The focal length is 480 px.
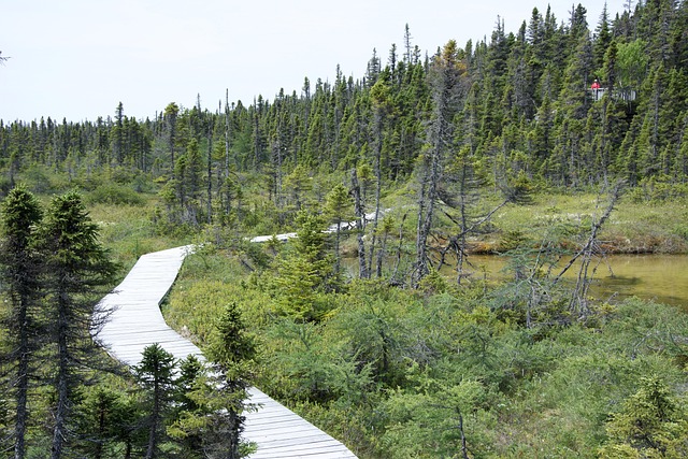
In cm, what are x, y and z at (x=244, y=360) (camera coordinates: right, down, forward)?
(-89, 117, 428)

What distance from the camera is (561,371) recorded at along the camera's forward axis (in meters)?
9.23

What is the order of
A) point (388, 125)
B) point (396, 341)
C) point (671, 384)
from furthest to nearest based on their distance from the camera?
point (388, 125) → point (396, 341) → point (671, 384)

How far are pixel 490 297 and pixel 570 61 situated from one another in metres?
60.5

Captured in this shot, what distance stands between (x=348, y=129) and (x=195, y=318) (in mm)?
54072

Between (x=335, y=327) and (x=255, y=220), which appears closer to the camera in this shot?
(x=335, y=327)

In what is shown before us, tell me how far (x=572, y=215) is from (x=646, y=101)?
87.6 ft

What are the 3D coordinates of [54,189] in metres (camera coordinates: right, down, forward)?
(-24.86, -3.41, 41.22)

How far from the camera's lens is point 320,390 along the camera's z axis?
830cm

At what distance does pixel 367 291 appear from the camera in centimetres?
1348

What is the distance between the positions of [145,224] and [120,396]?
861 inches

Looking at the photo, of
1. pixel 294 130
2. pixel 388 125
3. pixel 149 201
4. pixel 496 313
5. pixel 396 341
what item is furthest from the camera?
pixel 294 130

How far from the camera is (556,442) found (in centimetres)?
672

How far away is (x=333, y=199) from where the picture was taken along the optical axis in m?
16.3

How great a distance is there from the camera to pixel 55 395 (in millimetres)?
4684

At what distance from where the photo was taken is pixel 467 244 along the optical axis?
30.7 metres

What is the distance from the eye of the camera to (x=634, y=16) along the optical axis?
3086 inches

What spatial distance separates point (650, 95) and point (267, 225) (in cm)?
4642

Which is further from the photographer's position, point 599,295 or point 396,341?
point 599,295

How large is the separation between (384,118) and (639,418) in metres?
15.5

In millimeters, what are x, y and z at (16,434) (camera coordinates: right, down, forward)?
(-2907, 1823, 4266)

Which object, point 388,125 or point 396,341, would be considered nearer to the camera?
point 396,341

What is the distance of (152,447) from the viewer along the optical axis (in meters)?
4.54
